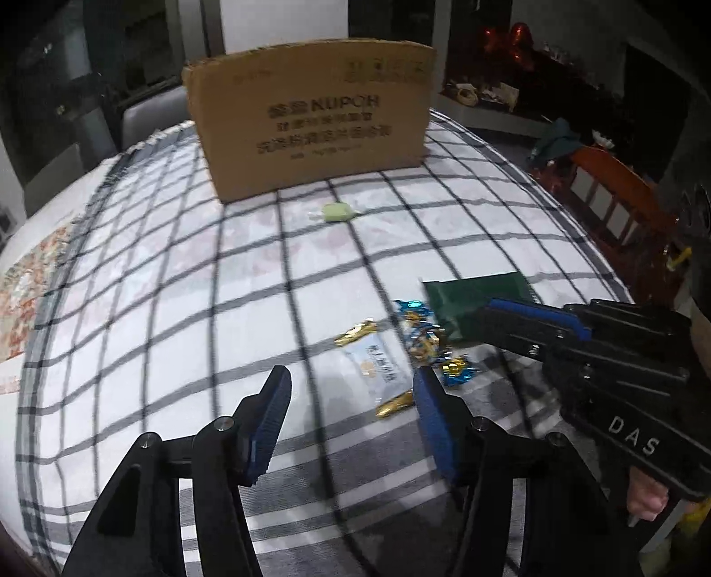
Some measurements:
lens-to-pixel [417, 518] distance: 106 mm
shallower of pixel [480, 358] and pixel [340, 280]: pixel [480, 358]
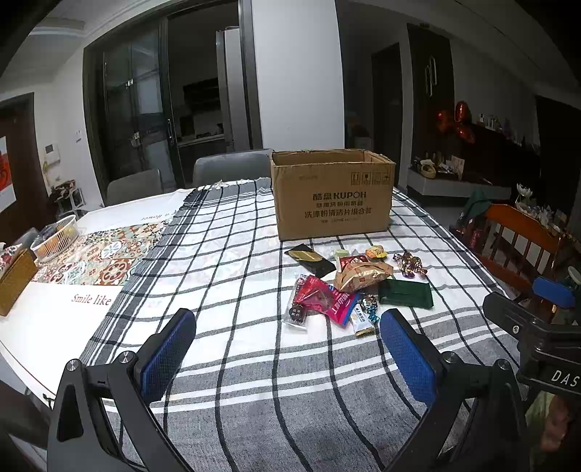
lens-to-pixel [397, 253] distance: 385 mm
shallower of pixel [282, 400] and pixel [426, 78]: pixel [282, 400]
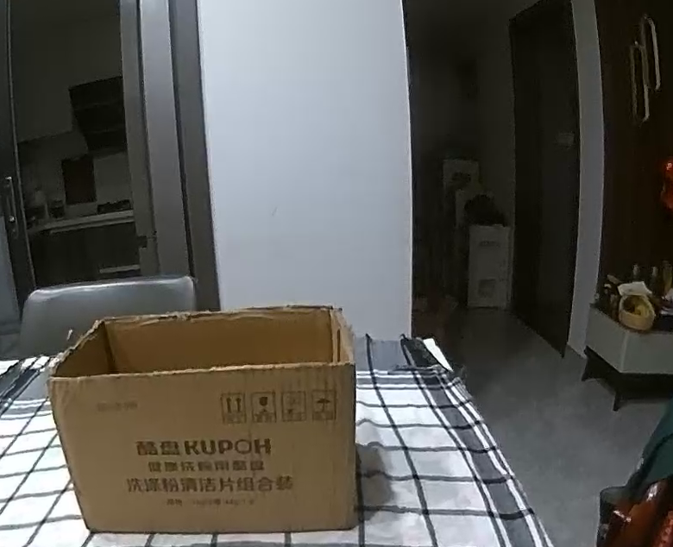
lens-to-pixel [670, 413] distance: 476 mm
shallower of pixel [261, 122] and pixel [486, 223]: pixel [261, 122]
